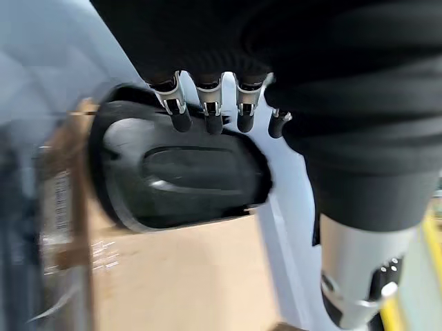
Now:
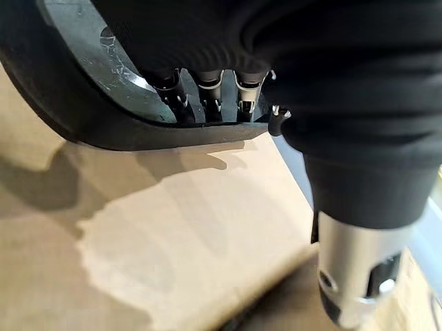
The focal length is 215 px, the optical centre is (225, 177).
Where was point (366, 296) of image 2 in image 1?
on the gripper
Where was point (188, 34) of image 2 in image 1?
on the gripper
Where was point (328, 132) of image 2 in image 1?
on the gripper
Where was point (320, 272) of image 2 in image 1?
on the gripper
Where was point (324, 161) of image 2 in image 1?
on the gripper
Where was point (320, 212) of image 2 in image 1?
on the gripper
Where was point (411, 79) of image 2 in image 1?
on the gripper
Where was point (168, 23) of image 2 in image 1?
on the gripper
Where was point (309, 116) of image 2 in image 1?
on the gripper
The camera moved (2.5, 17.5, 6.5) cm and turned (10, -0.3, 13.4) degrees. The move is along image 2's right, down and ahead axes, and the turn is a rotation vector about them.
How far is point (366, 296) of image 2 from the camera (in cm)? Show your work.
In image 1: it moves with the camera, so can't triangulate
Depth by eye ≈ 6.6 cm
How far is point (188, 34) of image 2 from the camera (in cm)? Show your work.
In image 1: it moves with the camera, so can't triangulate
Depth by eye ≈ 6.2 cm
